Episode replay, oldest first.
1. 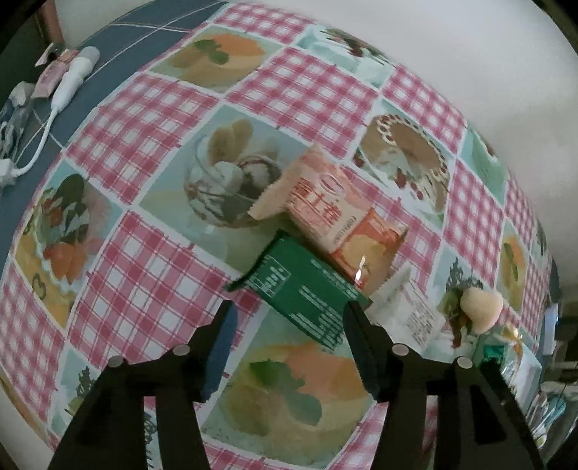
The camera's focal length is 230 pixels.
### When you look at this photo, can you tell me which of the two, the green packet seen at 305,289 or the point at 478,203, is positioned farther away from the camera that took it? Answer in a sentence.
Of the two, the green packet seen at 305,289 and the point at 478,203, the farther is the point at 478,203.

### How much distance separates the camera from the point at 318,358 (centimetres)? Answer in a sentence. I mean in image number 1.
From the lens, the point at 318,358 is about 14.7 cm away.

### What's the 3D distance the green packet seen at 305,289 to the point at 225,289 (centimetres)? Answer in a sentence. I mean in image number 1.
In the real scene, the green packet seen at 305,289 and the point at 225,289 are separated by 5.4 cm, point to point.

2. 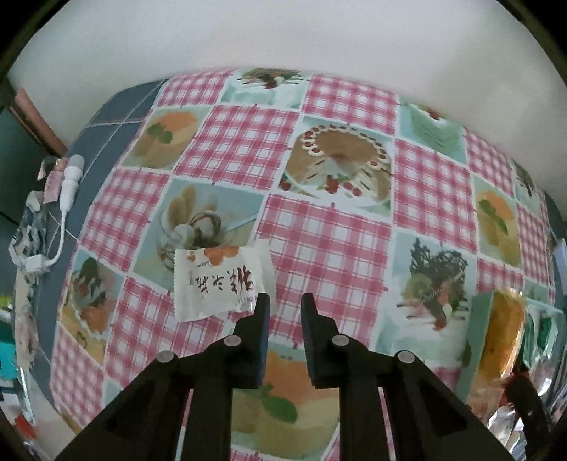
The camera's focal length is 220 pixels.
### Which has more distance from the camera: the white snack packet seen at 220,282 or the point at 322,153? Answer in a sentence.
Of the point at 322,153 and the white snack packet seen at 220,282, the more distant from the viewpoint is the point at 322,153.

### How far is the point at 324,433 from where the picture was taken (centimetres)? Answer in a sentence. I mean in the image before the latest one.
The point at 324,433 has a depth from the camera of 13.1 cm.

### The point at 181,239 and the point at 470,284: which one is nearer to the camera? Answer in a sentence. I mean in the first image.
When the point at 181,239 and the point at 470,284 are compared by distance to the camera, the closer is the point at 181,239.

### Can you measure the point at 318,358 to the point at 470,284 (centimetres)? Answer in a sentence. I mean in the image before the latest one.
The actual distance between the point at 318,358 and the point at 470,284 is close to 18.6 cm.

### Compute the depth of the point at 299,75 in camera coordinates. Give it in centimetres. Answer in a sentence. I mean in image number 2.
The depth of the point at 299,75 is 24.4 cm.

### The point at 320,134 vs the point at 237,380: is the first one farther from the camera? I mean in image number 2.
Yep

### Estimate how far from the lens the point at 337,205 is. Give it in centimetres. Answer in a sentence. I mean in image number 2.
The estimated depth of the point at 337,205 from the camera is 20.0 cm.

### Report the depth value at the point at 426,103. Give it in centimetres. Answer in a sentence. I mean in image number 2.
The point at 426,103 is at a depth of 23.4 cm.

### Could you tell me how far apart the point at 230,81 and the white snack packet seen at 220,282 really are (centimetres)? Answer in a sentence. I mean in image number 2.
Measured in 3D, the distance from the point at 230,81 to the white snack packet seen at 220,282 is 28.4 cm.

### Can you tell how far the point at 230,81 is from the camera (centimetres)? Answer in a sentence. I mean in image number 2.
Along the camera's viewing axis, the point at 230,81 is 25.2 cm out.

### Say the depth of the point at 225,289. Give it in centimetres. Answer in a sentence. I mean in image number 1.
The estimated depth of the point at 225,289 from the camera is 14.7 cm.

